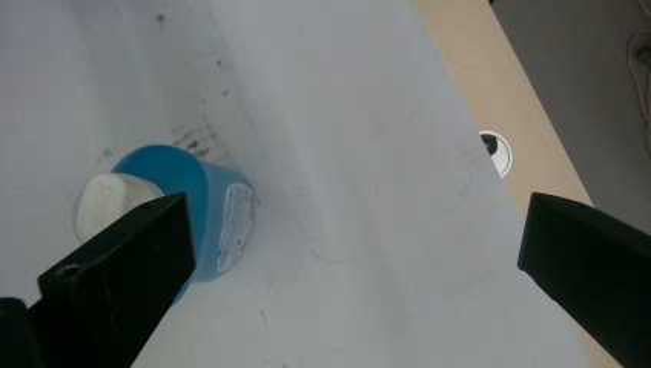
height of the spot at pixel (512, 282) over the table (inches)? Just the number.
0.0
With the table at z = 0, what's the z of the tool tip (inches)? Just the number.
8.2
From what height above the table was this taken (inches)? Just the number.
12.6
